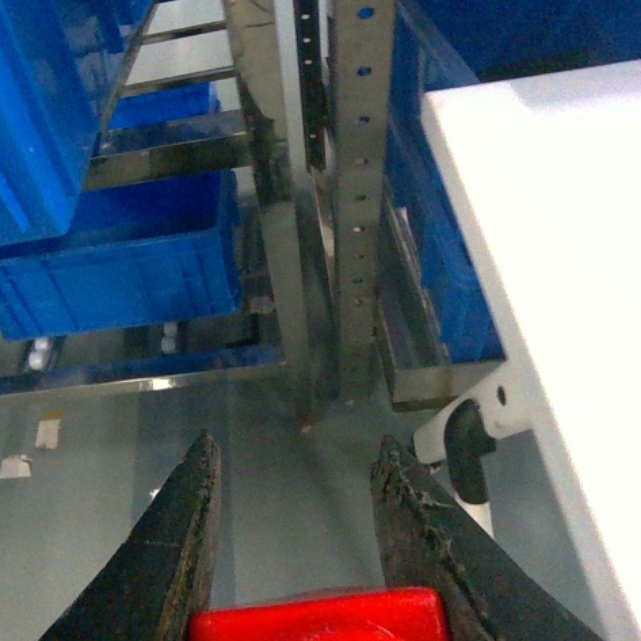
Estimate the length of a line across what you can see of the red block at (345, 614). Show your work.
Actual span ≈ 3.2 cm
Edge pixels: (199, 614), (443, 614)
Span in pixels = 443 - 199 = 244 px
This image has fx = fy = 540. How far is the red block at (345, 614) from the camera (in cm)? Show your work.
Depth = focal length × actual span / span in pixels = 540 × 3.2 / 244 = 7.1 cm
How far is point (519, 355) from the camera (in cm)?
28.5
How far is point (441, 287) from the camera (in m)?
0.66
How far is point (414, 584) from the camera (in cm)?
7.8
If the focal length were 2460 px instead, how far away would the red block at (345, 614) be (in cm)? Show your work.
Depth = focal length × actual span / span in pixels = 2460 × 3.2 / 244 = 32.3 cm
